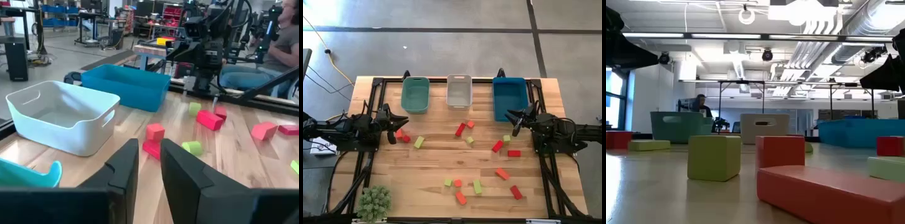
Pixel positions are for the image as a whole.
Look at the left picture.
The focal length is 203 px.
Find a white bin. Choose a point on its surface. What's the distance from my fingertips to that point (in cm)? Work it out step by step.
Where the fingertips would meet: at (152, 149), depth ~ 11.0 cm
White bin: at (63, 116), depth ~ 49.0 cm
Ahead = object depth - fingertip depth = 49.0 - 11.0 = 38.0 cm
Right of the fingertips ~ -18.2 cm
Down from the fingertips ~ -1.4 cm
Straight-line distance = sqrt(ahead**2 + right**2 + down**2) = sqrt(38.0**2 + (-18.2)**2 + (-1.4)**2) = 42.2 cm
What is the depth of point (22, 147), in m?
0.373
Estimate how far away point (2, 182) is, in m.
0.279
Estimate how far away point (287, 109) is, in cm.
65.7
